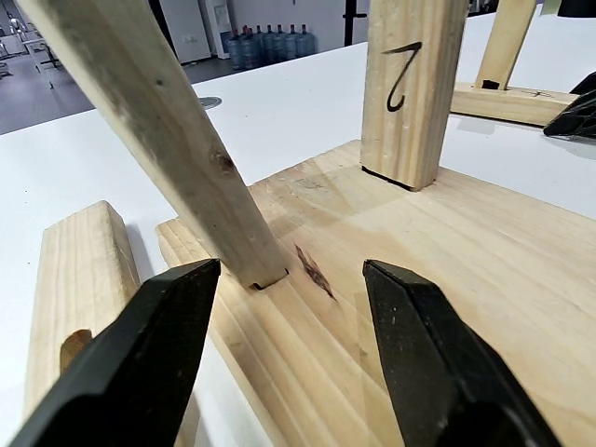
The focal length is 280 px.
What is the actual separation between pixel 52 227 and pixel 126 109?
137 mm

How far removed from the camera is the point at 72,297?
11.4 cm

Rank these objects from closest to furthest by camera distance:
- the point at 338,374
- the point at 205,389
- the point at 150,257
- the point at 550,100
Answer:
the point at 338,374
the point at 205,389
the point at 150,257
the point at 550,100

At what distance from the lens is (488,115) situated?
0.255 metres

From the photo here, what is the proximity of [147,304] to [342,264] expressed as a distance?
73mm

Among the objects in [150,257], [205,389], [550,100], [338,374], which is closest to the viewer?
[338,374]

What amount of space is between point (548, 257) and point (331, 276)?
0.271 ft

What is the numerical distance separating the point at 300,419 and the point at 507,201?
0.418 feet

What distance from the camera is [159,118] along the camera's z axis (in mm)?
68

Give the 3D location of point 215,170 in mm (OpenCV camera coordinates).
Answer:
(-24, -21, 82)

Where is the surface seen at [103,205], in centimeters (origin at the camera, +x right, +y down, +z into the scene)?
(-11.3, -2.3, 16.6)

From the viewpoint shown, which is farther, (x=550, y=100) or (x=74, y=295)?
(x=550, y=100)

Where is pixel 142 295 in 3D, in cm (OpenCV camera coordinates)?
(-3.7, 1.2, 6.8)

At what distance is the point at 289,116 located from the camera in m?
0.309

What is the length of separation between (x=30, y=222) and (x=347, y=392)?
0.243 meters

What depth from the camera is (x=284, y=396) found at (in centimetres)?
8.3

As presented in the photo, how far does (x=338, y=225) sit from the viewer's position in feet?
0.424

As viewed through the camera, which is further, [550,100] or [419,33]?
[550,100]

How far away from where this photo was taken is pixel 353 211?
134 mm

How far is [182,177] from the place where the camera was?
0.077 meters

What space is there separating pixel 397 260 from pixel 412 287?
4.4 centimetres

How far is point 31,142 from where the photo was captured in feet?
1.076

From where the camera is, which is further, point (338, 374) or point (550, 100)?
point (550, 100)
